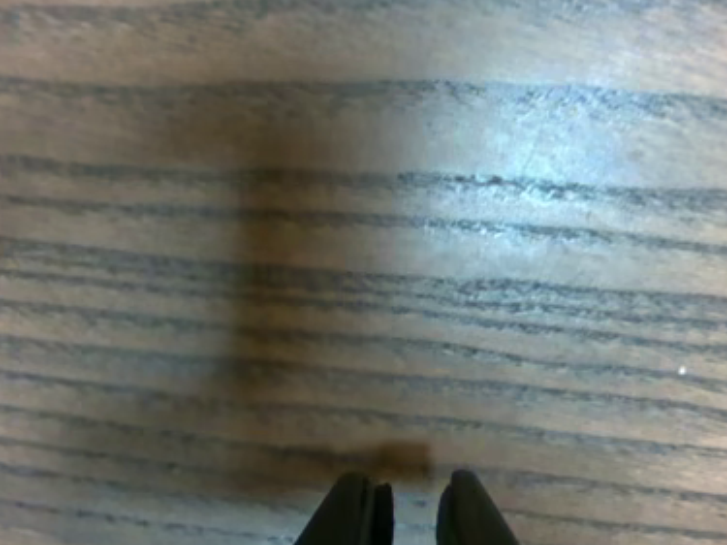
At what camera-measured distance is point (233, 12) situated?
100 mm

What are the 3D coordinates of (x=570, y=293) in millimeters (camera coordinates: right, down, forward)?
(35, 4, 105)

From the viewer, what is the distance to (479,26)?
101 millimetres

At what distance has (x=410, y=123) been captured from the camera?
102 millimetres

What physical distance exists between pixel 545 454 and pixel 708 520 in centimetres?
3.3

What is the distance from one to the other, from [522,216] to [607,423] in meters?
0.04

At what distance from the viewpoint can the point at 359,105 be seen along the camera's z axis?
102mm

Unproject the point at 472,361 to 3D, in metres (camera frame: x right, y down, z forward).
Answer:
(0.018, 0.015, 0.106)

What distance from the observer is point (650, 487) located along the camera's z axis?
0.11m

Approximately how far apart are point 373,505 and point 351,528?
0.02m

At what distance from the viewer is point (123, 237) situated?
0.10m

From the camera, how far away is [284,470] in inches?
4.20

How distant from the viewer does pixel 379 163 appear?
10.3 cm

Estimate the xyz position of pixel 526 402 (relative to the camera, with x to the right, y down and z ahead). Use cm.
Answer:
(2.8, 2.2, 10.6)

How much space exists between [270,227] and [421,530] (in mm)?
58

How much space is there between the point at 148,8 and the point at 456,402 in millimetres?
80

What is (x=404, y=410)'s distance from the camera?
0.11 meters

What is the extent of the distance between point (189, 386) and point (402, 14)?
0.07m
